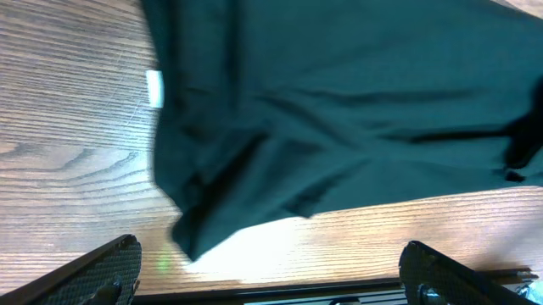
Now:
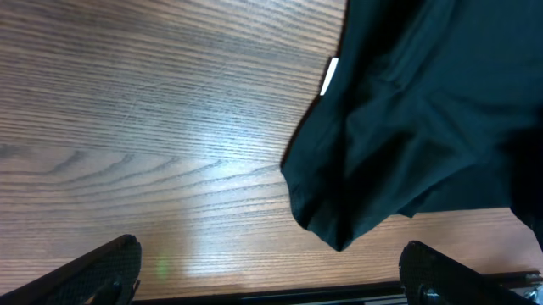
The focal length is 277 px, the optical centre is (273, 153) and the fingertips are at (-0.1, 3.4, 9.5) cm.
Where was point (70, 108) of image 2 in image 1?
[81, 109]
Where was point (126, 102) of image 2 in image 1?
[131, 103]
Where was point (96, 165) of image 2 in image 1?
[102, 162]
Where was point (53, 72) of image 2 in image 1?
[67, 76]
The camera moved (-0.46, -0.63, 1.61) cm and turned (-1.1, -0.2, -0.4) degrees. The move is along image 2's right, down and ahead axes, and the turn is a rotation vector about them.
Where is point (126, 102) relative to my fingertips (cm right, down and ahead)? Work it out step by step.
Match in image 1: (131, 103)
Lens distortion: small
Without the rotation = (131, 103) rotated by (1.1, 0.2, 0.4) degrees = (132, 97)
Disparity in x = 132 - 126 = 6 px, too small to triangulate
Depth: about 17.0 cm
Right of the camera = (x - centre x) * depth / focal length = (126 - 273) * 17.0 / 277 = -9.0 cm
Down from the camera = (y - centre y) * depth / focal length = (102 - 153) * 17.0 / 277 = -3.1 cm
From the fingertips = (right, down, depth) - fingertips = (-9.0, -3.1, 17.0) - (-0.1, 3.4, 9.5) = (-8.9, -6.5, 7.5) cm
Would the fingertips close on that exact spot? no
